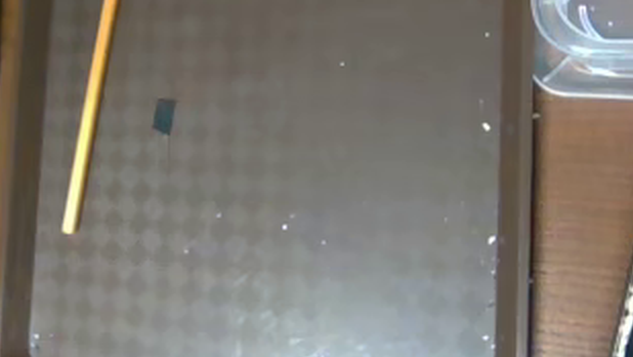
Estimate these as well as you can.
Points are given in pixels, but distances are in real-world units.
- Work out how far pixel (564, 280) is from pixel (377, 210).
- 9.1 cm
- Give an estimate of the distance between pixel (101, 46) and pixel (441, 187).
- 21.5 cm
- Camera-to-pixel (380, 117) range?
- 33.7 cm
